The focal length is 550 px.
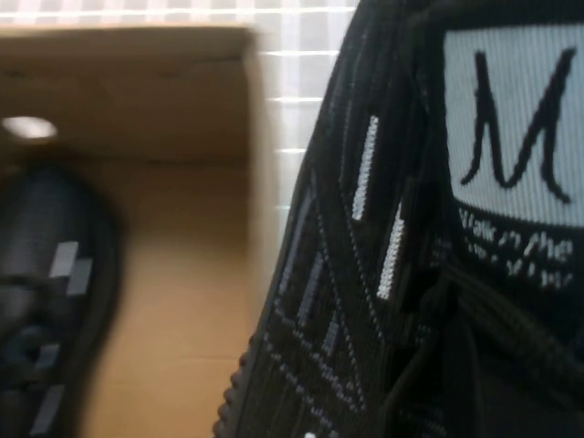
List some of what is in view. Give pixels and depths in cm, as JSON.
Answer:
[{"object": "twin sneaker", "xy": [46, 301], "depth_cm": 31.1}, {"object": "shoe", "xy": [365, 273], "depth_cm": 12.6}]

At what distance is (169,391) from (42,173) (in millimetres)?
165

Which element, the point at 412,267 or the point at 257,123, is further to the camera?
the point at 257,123

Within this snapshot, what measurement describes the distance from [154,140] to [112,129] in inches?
1.08

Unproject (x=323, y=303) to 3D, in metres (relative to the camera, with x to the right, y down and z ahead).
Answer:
(0.009, 0.018, 0.137)

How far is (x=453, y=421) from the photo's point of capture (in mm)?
63

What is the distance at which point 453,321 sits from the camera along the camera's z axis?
4.12 inches

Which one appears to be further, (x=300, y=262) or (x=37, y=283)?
(x=37, y=283)

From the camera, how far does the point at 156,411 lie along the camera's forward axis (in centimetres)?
33.7

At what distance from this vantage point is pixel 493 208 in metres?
0.092

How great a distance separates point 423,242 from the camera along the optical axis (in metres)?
0.117

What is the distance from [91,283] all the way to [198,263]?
0.234 feet

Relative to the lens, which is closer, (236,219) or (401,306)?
(401,306)

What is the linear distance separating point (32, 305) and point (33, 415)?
0.060 m

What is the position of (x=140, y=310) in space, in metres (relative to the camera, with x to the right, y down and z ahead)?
(-0.098, 0.053, 0.367)

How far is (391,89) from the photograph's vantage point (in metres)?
0.126

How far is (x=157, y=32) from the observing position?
0.946 ft

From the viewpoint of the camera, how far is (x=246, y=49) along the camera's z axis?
0.297 m
